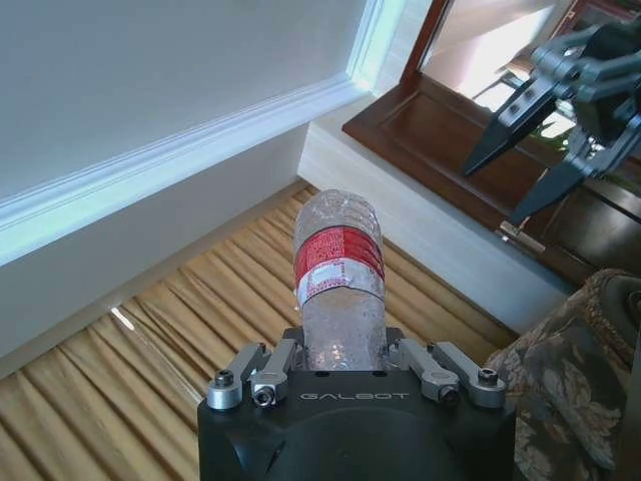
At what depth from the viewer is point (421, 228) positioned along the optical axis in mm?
2322

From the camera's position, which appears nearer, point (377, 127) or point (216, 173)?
point (216, 173)

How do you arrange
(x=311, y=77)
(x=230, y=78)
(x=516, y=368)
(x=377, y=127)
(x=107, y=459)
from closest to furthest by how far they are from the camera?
1. (x=516, y=368)
2. (x=107, y=459)
3. (x=230, y=78)
4. (x=377, y=127)
5. (x=311, y=77)

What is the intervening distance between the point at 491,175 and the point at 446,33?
3.384 ft

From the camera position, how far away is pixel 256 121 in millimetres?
2267

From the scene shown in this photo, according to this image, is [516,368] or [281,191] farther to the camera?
[281,191]

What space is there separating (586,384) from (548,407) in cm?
14.5

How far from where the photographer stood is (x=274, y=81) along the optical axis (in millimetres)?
2318

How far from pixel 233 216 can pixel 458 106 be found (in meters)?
1.575

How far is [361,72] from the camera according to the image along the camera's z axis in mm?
2888

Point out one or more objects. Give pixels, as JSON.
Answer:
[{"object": "bottle", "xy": [340, 272]}]

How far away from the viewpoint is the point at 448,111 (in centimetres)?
243.0

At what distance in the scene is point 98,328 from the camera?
6.919 ft

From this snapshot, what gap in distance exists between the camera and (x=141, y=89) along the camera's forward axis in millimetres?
1650

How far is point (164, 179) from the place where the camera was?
5.904 ft

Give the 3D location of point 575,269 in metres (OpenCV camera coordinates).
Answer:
(1.240, 0.115, 1.913)

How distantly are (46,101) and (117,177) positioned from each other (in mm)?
417

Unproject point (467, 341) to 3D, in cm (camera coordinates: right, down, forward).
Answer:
(98.2, 64.5, 265.3)
